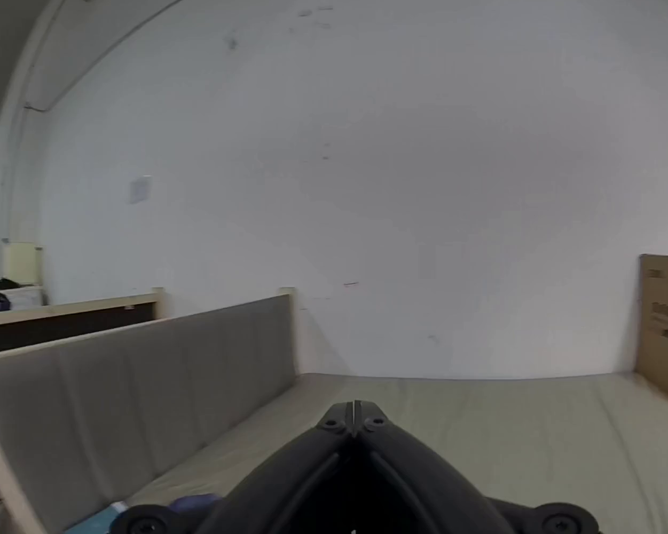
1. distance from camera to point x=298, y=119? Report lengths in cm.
130.1 cm
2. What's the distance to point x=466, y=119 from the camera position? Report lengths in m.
1.067 m
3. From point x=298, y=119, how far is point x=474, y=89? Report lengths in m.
0.791 m
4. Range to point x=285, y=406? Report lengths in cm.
95.3 cm
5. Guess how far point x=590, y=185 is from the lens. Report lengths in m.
0.906 m
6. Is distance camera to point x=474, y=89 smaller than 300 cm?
Yes
